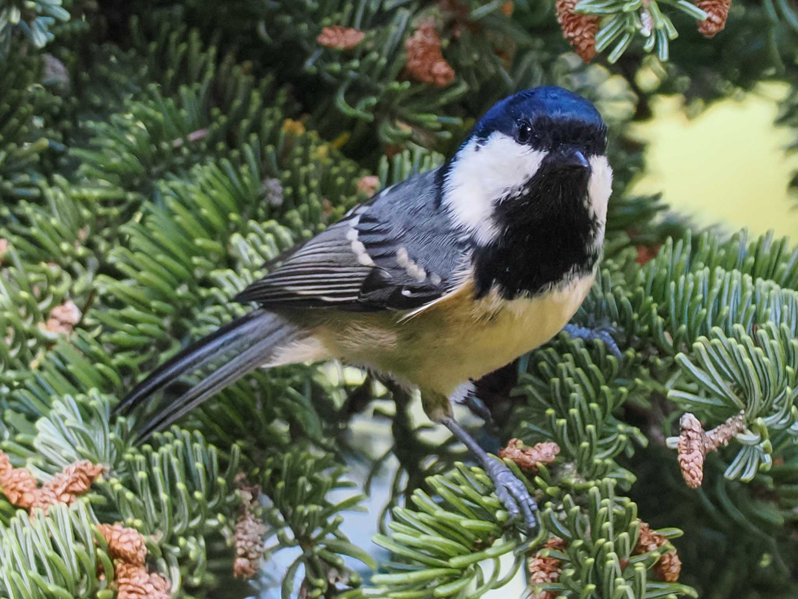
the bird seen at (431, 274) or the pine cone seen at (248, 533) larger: The bird
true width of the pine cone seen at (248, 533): 6 mm
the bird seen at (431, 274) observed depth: 259 mm
